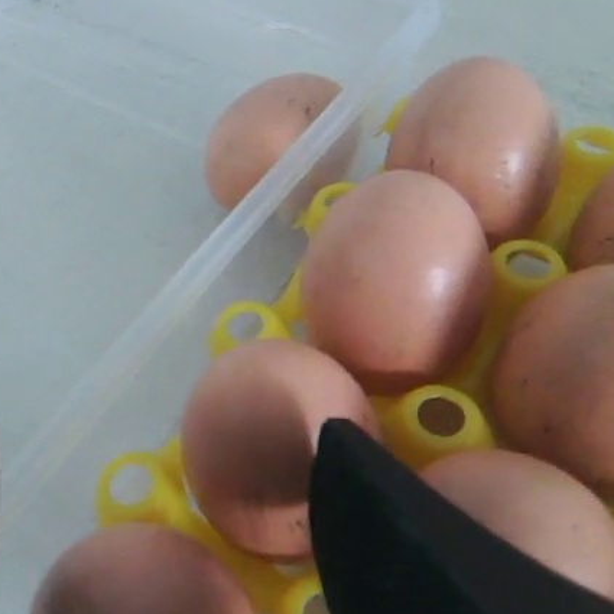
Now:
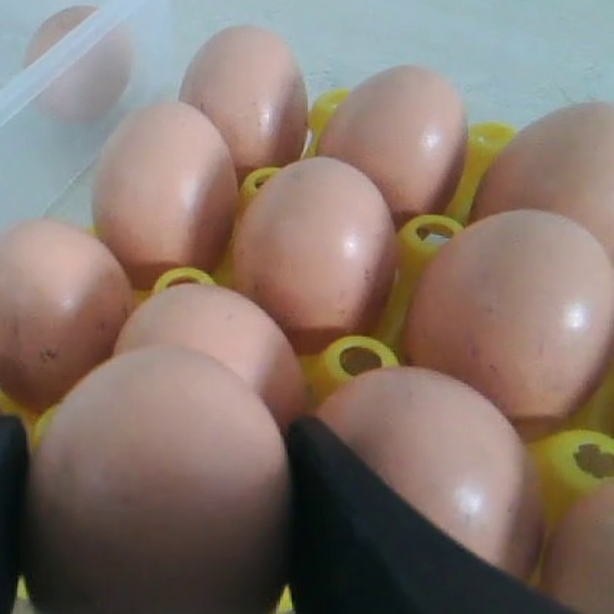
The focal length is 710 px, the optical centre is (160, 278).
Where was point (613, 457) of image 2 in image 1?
out of view
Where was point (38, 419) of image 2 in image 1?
[277, 587]
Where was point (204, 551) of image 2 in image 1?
out of view
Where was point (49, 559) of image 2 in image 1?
moved
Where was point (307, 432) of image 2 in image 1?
on the gripper
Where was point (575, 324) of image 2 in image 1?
out of view
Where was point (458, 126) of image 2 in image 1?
out of view
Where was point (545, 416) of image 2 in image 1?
out of view
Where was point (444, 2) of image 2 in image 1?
out of view
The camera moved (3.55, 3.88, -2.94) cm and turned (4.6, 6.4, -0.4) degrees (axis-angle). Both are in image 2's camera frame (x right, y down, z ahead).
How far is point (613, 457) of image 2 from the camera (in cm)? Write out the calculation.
Same point in image 1: out of view, so can't triangulate
Depth by eye ≈ 13.9 cm
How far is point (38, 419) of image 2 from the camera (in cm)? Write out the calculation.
Same point in image 1: (277, 587)
Lens distortion: small
Without the rotation = (277, 587) rotated by (-4.6, -6.4, 0.4) degrees = (197, 654)
Shift in y = 654 − 419 = 235 px
Pixels from centre = 654 − 278 = 376 px
Depth = (focal length × move down − pixels from centre × move ahead) ÷ shift = (710 × 3.88 − 376 × (-2.94)) ÷ 235 = (2754.8 − (-1105.44)) ÷ 235 = 3860.24 ÷ 235 = 16.4 cm
